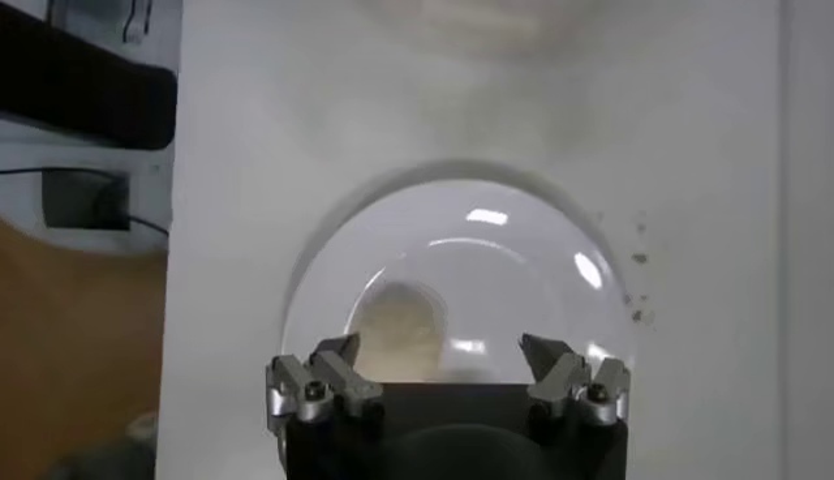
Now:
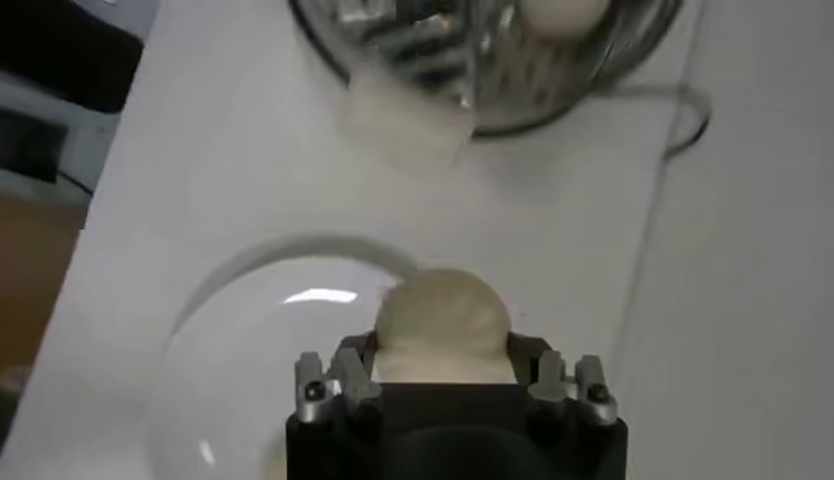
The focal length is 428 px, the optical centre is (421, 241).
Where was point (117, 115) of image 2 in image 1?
[169, 147]
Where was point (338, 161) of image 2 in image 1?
[411, 78]
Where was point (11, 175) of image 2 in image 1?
[92, 233]
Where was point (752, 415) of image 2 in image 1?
out of view
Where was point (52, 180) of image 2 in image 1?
[127, 228]
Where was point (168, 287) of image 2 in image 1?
[271, 262]
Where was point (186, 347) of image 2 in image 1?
[308, 318]
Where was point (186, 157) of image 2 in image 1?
[252, 118]
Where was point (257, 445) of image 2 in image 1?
hidden
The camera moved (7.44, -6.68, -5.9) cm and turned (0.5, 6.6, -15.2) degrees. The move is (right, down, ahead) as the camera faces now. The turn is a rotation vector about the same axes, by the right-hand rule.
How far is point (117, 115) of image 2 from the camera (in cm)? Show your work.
Same point in image 1: (169, 147)
Lens distortion: small
Without the rotation = (169, 147) rotated by (-0.5, -6.6, 15.2) degrees = (136, 70)
Disparity in y = 70 - 115 = -45 px
Pixels from centre = 70 - 241 = -171 px
Depth = (focal length * move down - pixels from centre * move ahead) / disparity = (428 * (-6.68) - (-171) * (-5.9)) / (-45) = (-2859.04 - 1008.9) / (-45) = -3867.94 / (-45) = 86.0 cm
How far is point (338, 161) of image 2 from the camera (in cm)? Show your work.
Same point in image 1: (411, 78)
Lens distortion: small
Without the rotation = (411, 78) rotated by (-0.5, -6.6, 15.2) degrees = (405, 78)
Disparity in y = 78 - 161 = -83 px
Pixels from centre = 78 - 241 = -163 px
Depth = (focal length * move down - pixels from centre * move ahead) / disparity = (428 * (-6.68) - (-163) * (-5.9)) / (-83) = (-2859.04 - 961.7) / (-83) = -3820.74 / (-83) = 46.0 cm
